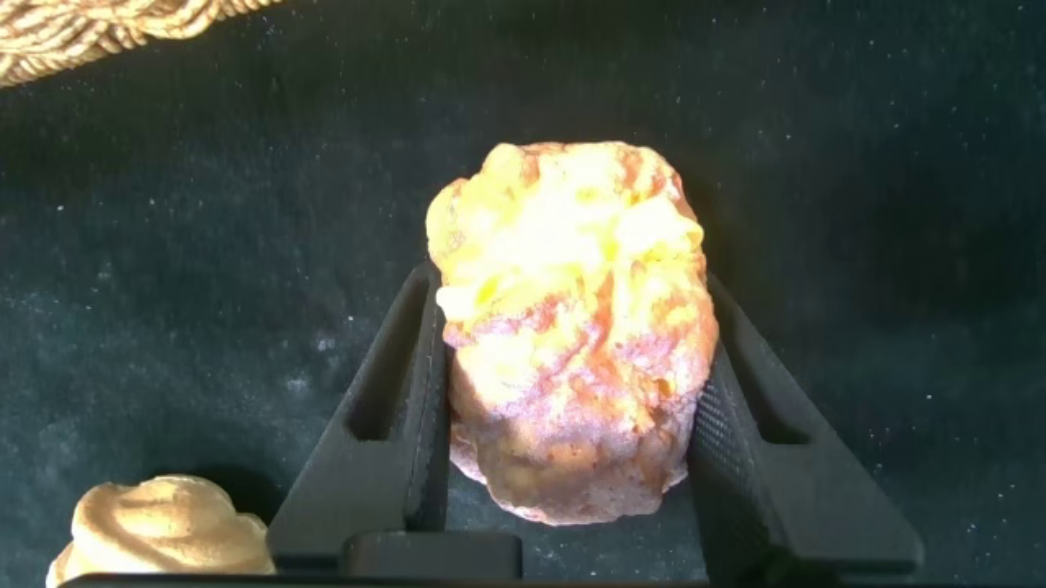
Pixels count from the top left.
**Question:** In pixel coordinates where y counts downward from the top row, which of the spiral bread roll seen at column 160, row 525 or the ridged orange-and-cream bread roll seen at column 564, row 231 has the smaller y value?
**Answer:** the ridged orange-and-cream bread roll

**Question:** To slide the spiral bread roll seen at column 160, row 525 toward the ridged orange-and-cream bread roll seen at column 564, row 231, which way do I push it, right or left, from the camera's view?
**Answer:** right

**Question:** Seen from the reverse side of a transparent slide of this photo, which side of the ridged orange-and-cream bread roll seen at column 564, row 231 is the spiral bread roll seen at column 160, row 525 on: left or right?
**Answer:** right

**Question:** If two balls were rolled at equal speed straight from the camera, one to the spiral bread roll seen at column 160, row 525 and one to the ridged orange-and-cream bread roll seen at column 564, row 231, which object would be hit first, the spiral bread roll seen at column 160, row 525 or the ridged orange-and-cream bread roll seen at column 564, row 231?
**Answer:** the ridged orange-and-cream bread roll

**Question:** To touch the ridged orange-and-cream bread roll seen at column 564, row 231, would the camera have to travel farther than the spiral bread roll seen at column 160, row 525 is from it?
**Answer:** no

